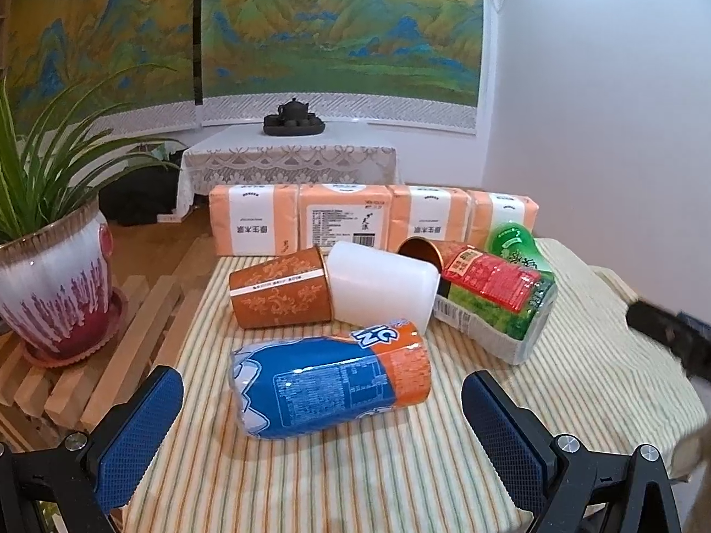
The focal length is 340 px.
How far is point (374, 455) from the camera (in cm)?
20.6
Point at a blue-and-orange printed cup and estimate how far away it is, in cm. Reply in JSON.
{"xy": [332, 381], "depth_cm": 19.5}
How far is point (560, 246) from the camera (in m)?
0.49
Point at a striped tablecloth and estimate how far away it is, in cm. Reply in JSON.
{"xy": [321, 488], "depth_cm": 18.4}
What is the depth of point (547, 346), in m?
0.29
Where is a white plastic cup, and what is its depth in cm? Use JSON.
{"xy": [382, 290], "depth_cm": 27.9}
